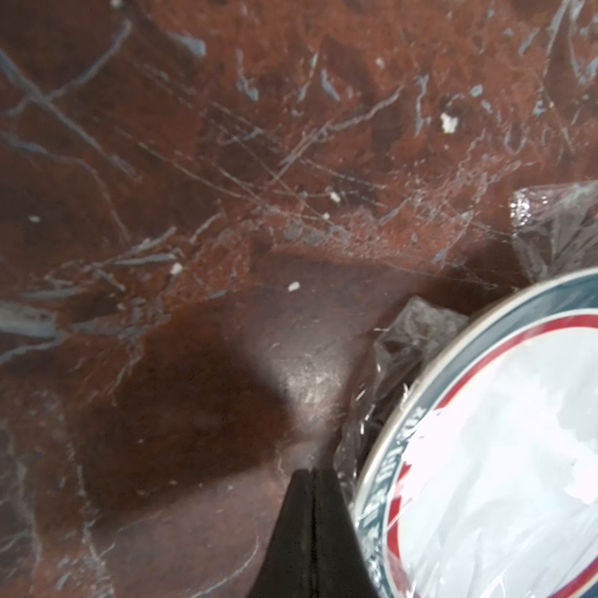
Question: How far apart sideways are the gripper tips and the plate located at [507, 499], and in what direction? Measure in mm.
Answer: Right by 79 mm

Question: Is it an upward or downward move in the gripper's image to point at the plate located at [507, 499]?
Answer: Down

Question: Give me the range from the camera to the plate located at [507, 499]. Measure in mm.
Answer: 136 mm

